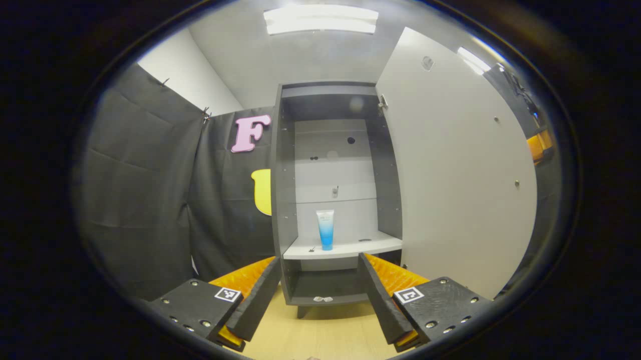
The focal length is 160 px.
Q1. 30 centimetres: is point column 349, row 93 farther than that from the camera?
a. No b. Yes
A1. b.

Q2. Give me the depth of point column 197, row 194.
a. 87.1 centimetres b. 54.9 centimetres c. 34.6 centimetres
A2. a.

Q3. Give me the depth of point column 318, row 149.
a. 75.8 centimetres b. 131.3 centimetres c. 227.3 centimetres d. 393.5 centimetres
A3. a.

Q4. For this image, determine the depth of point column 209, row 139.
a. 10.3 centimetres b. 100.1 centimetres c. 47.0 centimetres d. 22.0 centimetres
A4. b.

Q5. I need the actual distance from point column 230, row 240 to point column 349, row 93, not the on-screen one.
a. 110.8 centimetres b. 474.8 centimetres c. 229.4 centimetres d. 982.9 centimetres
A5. a.

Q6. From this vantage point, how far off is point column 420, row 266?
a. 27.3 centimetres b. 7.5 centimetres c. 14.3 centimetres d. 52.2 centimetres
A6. a.

